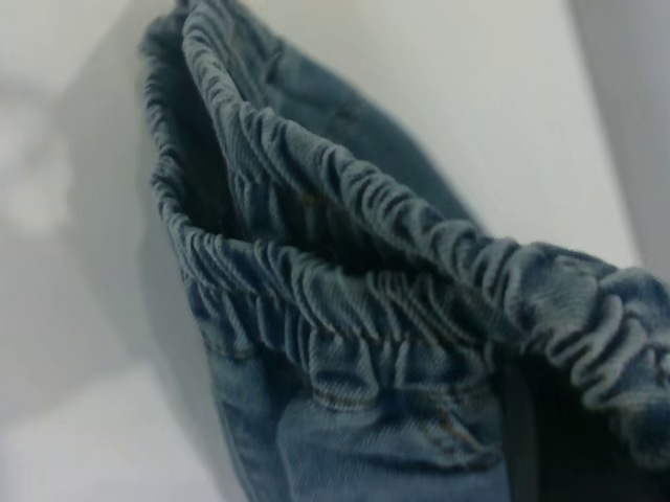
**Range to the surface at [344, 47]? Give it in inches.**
12.0 inches

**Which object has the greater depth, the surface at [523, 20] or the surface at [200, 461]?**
the surface at [523, 20]

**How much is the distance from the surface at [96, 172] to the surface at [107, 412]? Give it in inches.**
3.6 inches

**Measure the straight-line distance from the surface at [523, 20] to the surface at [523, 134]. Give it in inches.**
2.7 inches

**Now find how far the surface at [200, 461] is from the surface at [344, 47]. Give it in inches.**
7.8 inches

